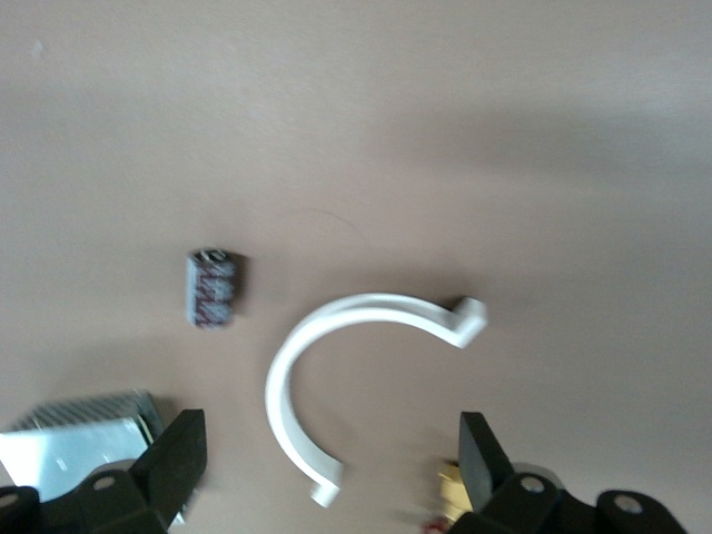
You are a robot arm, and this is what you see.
<question>Which border of the image, right or left, is farther from the capacitor?</question>
<answer>right</answer>
<question>Consider two statements: the capacitor is to the right of the white curved clip, and the capacitor is to the left of the white curved clip. Which statement holds, the first claim or the second claim?</question>
<answer>the second claim</answer>
